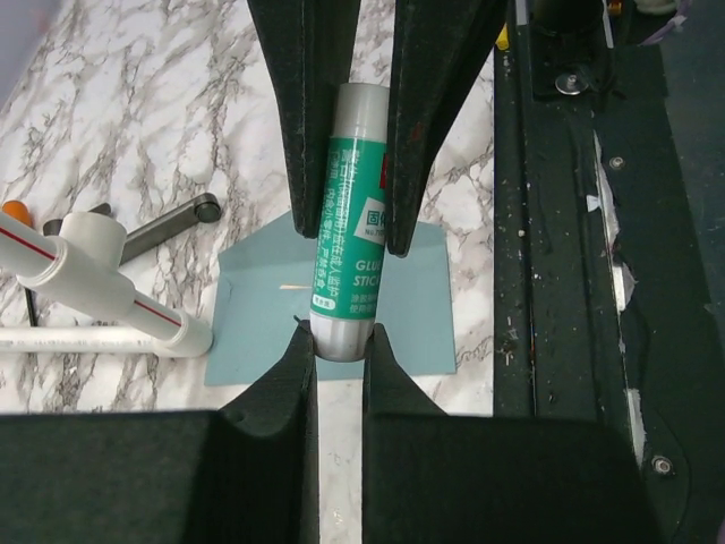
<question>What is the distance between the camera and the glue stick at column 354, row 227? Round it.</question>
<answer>Approximately 12 centimeters.</answer>
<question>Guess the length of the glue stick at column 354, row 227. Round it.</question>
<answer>Best guess, 7 centimeters.</answer>
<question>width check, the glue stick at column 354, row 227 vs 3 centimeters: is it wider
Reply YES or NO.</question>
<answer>NO</answer>
